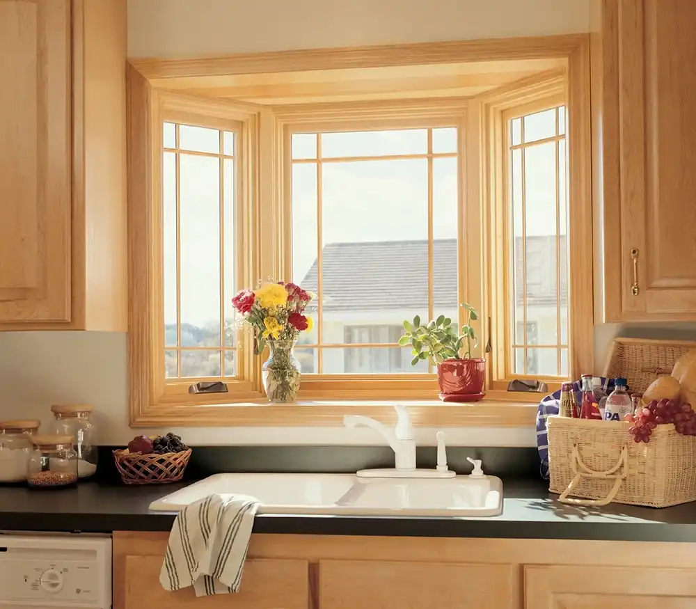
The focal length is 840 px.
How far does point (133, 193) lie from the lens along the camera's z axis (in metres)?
2.69

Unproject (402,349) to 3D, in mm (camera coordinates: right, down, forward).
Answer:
(191, 156, 2932)

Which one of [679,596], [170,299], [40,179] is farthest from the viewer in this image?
[170,299]

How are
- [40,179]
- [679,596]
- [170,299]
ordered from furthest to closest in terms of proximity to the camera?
[170,299] → [40,179] → [679,596]

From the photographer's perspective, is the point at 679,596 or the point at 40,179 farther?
the point at 40,179

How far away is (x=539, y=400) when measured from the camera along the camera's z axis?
262cm

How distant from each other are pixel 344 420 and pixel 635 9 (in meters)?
1.38

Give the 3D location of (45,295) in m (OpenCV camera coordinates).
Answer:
(-0.84, -0.03, 2.34)

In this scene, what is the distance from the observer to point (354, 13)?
104 inches

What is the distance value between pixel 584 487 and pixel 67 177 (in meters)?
1.63

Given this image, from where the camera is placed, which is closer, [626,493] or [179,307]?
[626,493]

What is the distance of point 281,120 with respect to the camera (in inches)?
118

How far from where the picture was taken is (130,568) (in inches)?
78.5

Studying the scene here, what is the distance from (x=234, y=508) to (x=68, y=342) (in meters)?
1.04

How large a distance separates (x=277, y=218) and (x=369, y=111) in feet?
1.65

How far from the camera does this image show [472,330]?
8.98 feet

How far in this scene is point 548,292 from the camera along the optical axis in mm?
2723

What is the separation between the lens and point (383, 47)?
262 cm

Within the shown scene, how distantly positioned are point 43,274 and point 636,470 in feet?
5.47

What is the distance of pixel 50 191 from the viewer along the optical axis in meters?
2.34

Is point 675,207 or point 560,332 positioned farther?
point 560,332

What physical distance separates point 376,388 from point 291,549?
1.00m

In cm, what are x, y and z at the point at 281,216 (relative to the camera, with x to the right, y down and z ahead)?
(-24, -31, 300)
